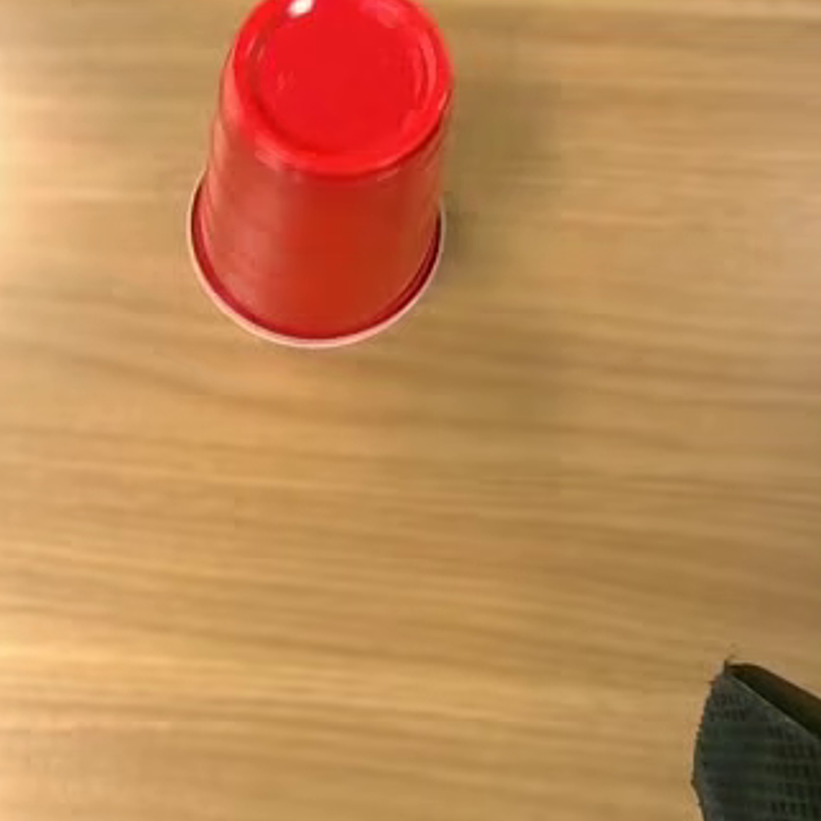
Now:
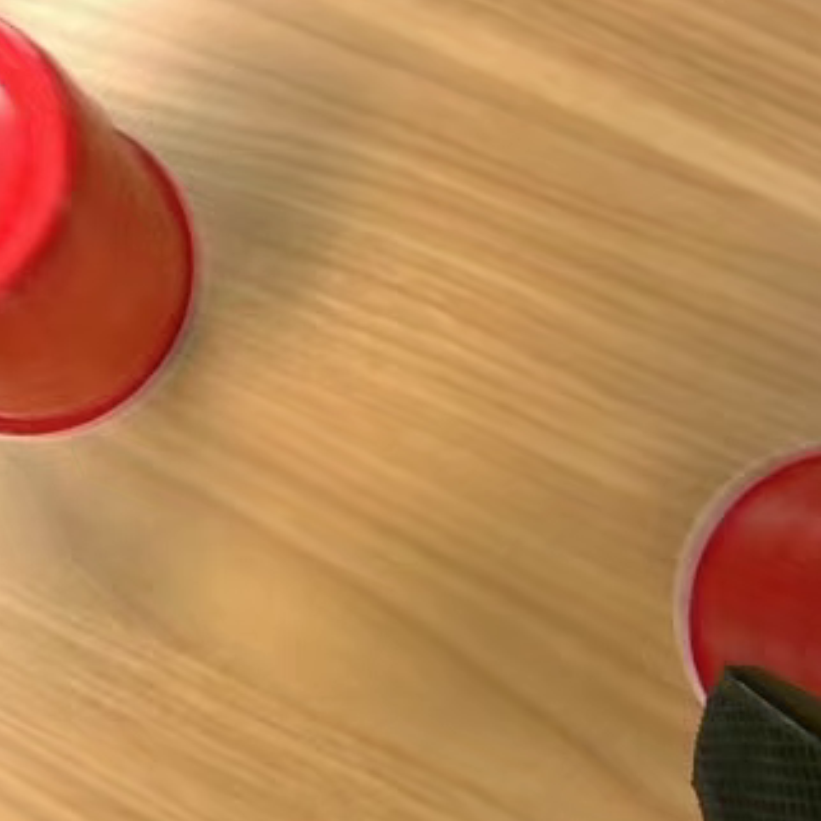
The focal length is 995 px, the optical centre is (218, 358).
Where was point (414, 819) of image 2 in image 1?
[63, 472]
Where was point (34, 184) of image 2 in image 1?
out of view
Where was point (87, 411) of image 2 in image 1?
out of view
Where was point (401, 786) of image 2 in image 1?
[46, 453]
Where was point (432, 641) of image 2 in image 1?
[34, 348]
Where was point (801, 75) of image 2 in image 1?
out of view
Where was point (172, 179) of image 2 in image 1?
out of view
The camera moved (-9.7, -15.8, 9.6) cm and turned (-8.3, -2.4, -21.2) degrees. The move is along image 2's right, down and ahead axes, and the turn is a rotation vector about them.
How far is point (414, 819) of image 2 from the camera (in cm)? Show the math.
Match in image 1: (63, 472)
Lens distortion: small
Without the rotation = (63, 472) rotated by (8.3, 2.4, 21.2) degrees = (101, 275)
Parallax in y = 275 − 819 = -544 px
Pixels from centre = 275 − 358 = -83 px
Depth = (focal length × move down − pixels from centre × move ahead) / parallax = (995 × (-15.8) − (-83) × 9.6) / (-544) = (-15721 − (-796.8)) / (-544) = -14924.2 / (-544) = 27.4 cm
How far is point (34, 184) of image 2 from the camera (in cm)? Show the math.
Match in image 1: out of view, so can't triangulate
Depth ≈ 17.2 cm
